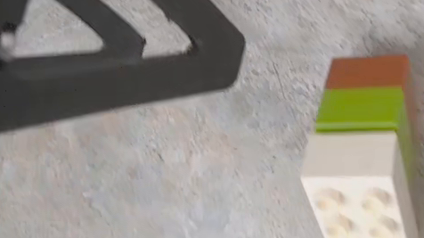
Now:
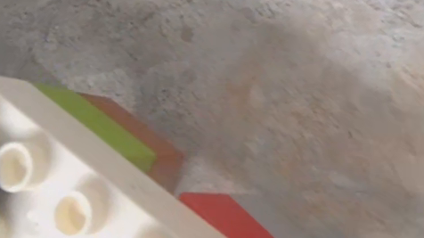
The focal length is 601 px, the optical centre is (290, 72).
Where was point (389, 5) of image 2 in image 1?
out of view
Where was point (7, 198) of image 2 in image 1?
moved
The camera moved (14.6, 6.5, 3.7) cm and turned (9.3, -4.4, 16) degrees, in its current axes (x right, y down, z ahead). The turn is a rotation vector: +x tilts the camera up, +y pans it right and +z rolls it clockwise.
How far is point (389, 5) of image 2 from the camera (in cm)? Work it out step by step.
In image 1: out of view, so can't triangulate
Depth ≈ 16.8 cm
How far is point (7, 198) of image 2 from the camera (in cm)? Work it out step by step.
In image 1: it moved, so can't triangulate
Depth ≈ 11.9 cm
